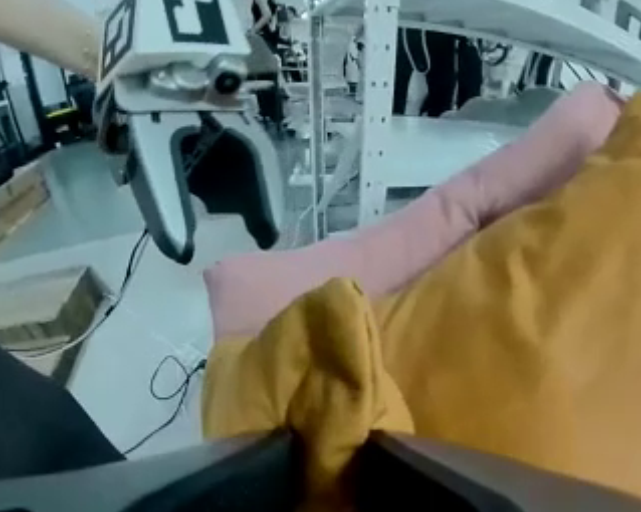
### Distance of pixel (x=159, y=302) from the lens? Answer in a sentence.
The depth is 46.5 inches.

### From the camera's point of view, how much farther is pixel (x=278, y=135) than pixel (x=515, y=274)? Tell me briefly.
by 95.1 inches

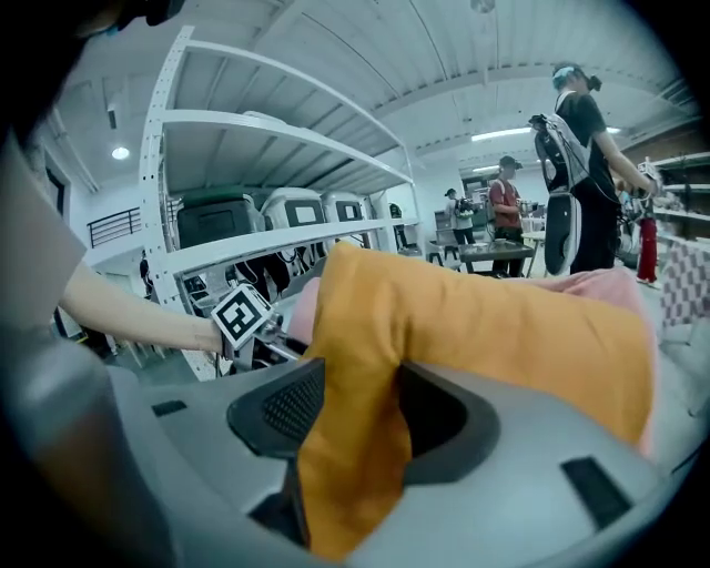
### Distance of pixel (x=364, y=138) from the lens? Answer in a sentence.
The depth is 50.3 inches.

### From the camera's point of view, how much farther is pixel (x=267, y=153) than pixel (x=396, y=362)? Tell me briefly.
by 19.9 inches

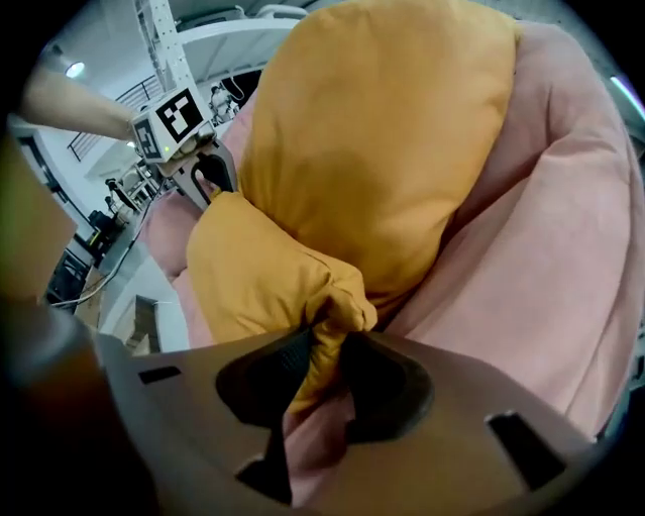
### Distance of pixel (x=342, y=144) from the lens? Answer in a sentence.
The depth is 4.1 inches.

### From the camera's point of view, how much farther is pixel (x=230, y=174) than pixel (x=256, y=169)? Tell me briefly.
by 1.8 inches

